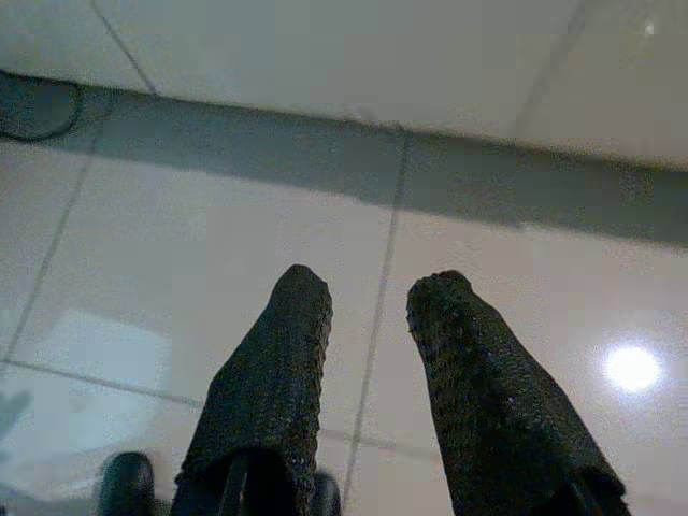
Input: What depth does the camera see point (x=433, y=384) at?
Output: 8.8 centimetres
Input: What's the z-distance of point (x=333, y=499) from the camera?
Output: 58.7 centimetres
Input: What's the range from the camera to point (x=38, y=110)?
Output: 85.3 centimetres
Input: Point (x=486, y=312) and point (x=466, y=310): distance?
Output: 0.4 centimetres
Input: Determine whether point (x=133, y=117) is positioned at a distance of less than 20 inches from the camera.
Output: no
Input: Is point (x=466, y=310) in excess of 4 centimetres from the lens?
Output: yes
